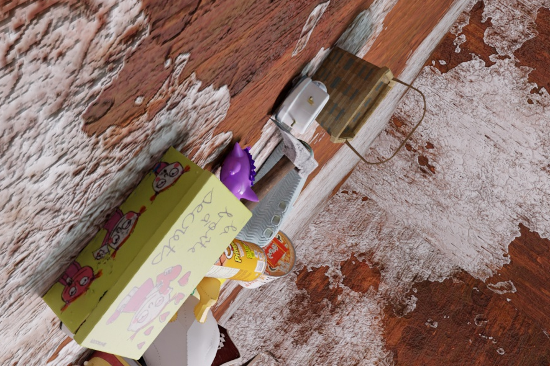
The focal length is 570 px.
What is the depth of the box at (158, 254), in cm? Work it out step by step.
Edge pixels: (214, 174), (76, 342)
Physical span ≈ 24.2 cm
Apparent span = √((214 - 76)² + (342 - 174)²) = 217 px
Depth = focal length × physical span / apparent span = 570 × 24.2 / 217 = 63.6 cm
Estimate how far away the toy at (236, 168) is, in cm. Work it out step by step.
Edge pixels: (235, 142), (241, 199)
Physical span ≈ 8.3 cm
Apparent span = √((241 - 235)² + (199 - 142)²) = 57 px
Depth = focal length × physical span / apparent span = 570 × 8.3 / 57 = 83.0 cm
